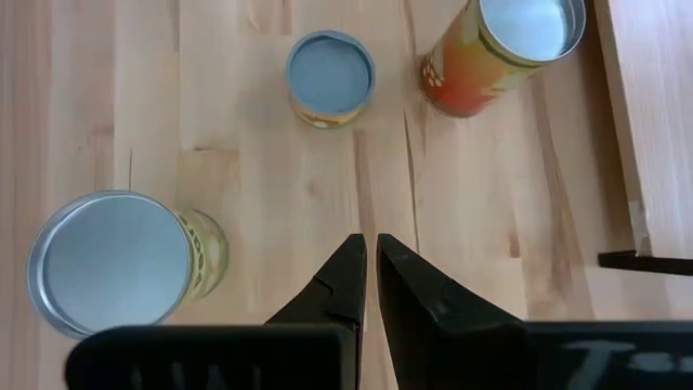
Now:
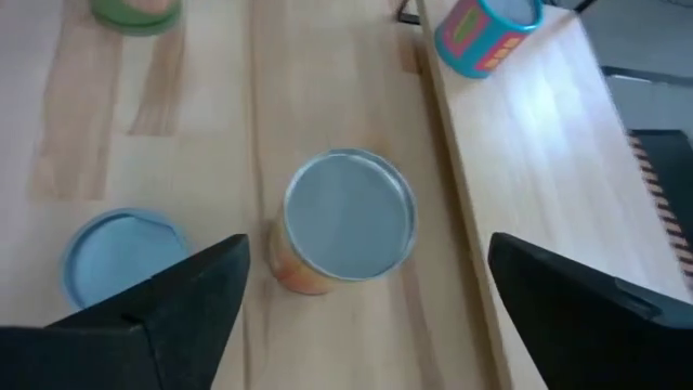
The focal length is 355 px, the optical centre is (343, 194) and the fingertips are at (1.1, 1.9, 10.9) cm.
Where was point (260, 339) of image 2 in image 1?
[419, 146]
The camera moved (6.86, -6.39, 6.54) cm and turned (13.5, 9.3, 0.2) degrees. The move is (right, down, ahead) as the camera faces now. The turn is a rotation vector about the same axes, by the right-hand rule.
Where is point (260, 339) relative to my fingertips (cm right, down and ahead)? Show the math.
In image 1: (419, 146)
Lens distortion: small
Corrected for the turn = (419, 146) rotated by (-13.5, -9.3, -0.2) degrees = (360, 230)
Parallax in y = 230 - 339 = -109 px
Pixels from centre = 230 - 194 = 36 px
Depth = (focal length * move down - pixels from centre * move ahead) / parallax = (355 * (-6.39) - 36 * 6.54) / (-109) = (-2268.45 - 235.44) / (-109) = -2503.89 / (-109) = 23.0 cm
Right of the camera = (x - centre x) * depth / focal length = (260 - 343) * 23.0 / 355 = -5.4 cm
Down from the camera = (y - centre y) * depth / focal length = (339 - 194) * 23.0 / 355 = 9.4 cm
From the fingertips = (right, down, depth) - fingertips = (-5.4, 9.4, 23.0) - (1.1, 1.9, 10.9) = (-6.5, 7.5, 12.1) cm
Between the fingers? no
